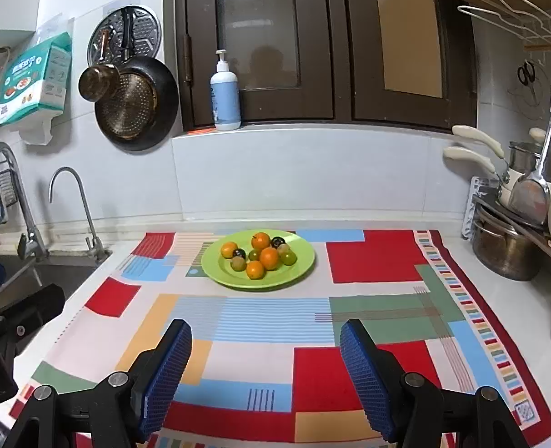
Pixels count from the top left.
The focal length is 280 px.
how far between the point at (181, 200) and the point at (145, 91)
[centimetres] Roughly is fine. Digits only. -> 28
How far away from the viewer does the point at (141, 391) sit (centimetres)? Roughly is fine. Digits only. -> 7
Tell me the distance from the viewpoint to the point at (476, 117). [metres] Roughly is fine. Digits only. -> 0.57
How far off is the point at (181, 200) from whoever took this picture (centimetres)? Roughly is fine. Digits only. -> 65
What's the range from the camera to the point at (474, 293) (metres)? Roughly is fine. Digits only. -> 0.41
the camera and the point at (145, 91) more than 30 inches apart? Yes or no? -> No.
